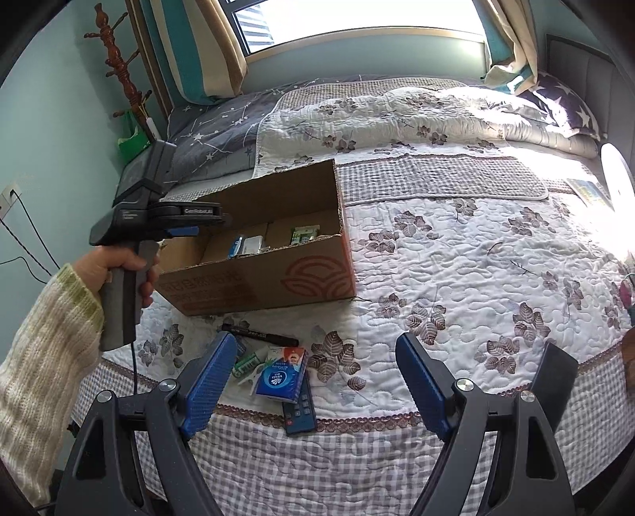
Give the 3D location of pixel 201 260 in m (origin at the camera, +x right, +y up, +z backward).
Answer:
(-0.246, 0.023, -0.492)

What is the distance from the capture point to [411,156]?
540mm

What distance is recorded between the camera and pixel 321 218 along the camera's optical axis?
475 millimetres

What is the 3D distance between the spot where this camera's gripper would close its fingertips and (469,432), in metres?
0.092

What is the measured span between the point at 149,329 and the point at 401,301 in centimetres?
47.8

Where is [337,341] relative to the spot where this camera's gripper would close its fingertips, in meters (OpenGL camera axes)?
(0.030, -0.059, -0.192)

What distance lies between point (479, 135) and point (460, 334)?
670 millimetres

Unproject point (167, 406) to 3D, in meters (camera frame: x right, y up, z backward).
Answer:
(-0.051, -0.047, -0.064)

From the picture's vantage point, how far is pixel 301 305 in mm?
373

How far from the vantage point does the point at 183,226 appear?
0.217m

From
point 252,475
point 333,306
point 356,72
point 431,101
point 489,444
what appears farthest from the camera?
point 356,72

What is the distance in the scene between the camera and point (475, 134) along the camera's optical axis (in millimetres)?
555

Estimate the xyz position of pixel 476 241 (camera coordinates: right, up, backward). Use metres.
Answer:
(0.281, 0.052, -0.353)

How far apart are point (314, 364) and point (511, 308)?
30.0cm

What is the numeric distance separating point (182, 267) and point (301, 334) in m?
0.274

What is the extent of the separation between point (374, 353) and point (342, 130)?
0.639 meters

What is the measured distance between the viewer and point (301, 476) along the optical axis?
8.29 inches

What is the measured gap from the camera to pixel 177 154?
2.610 ft

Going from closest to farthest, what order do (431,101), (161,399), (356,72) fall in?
(161,399), (431,101), (356,72)

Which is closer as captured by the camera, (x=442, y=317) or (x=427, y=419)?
(x=427, y=419)

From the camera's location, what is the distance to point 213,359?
9.5cm

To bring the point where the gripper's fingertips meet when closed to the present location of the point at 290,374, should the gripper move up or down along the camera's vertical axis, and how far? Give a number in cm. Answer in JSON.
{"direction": "down", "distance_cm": 8.7}

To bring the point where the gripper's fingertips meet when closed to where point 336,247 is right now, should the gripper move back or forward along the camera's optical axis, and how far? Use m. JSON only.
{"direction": "forward", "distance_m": 0.148}

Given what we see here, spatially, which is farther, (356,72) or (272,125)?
(356,72)

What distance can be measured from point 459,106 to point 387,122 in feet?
0.901

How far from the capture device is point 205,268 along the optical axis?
30.3cm

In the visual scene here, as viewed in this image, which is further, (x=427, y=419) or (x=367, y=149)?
(x=367, y=149)
